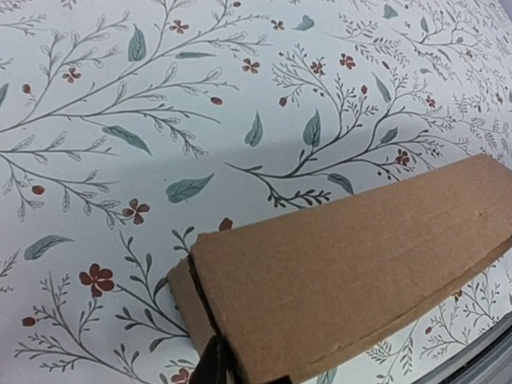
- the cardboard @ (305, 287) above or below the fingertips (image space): above
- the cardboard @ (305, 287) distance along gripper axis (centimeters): 0.5
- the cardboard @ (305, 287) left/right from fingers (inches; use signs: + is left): -0.7
